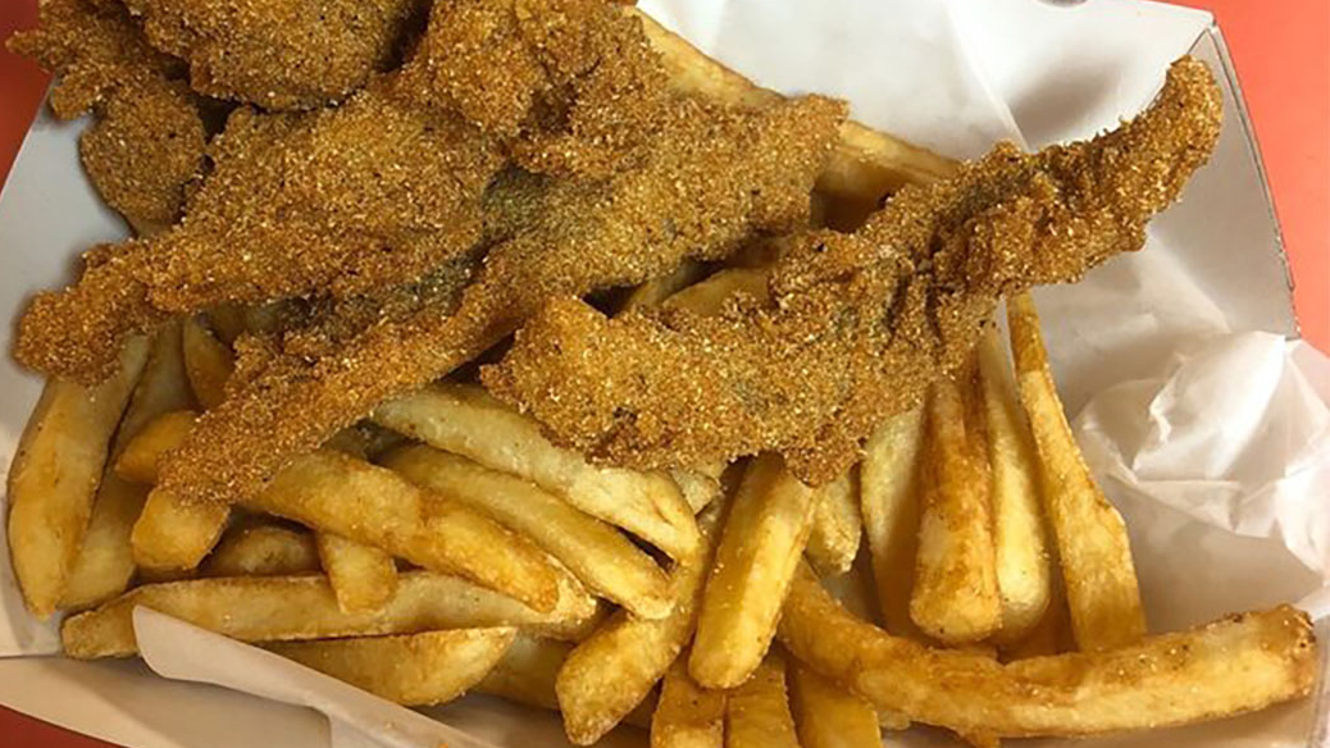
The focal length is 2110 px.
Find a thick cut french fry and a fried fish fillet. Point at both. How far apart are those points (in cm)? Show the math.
Thick cut french fry: pixel (318, 612), depth ≈ 35.7 cm
Fried fish fillet: pixel (859, 304), depth ≈ 35.2 cm
Gap in the image plane ≈ 10.5 cm
Depth gap = 35.7 - 35.2 = 0.5 cm
Distance = √(gap in the image plane² + depth gap²) = √(10.5² + 0.5²) = 10.5 cm
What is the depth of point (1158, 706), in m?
0.324
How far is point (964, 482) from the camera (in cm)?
35.4
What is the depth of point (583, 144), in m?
0.342
